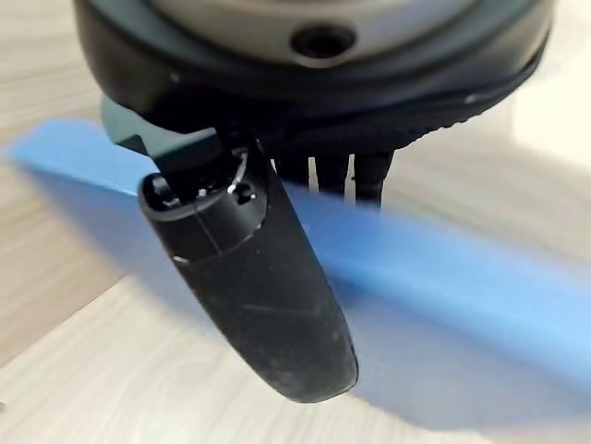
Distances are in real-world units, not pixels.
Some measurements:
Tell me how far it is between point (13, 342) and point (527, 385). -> 37.2 centimetres.
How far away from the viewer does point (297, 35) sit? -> 4.0 centimetres.
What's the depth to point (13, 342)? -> 24.7 centimetres.
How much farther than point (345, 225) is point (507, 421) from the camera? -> 4.0 centimetres.
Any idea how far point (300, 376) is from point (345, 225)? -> 4.9 centimetres.
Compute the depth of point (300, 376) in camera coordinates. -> 7.9 centimetres.
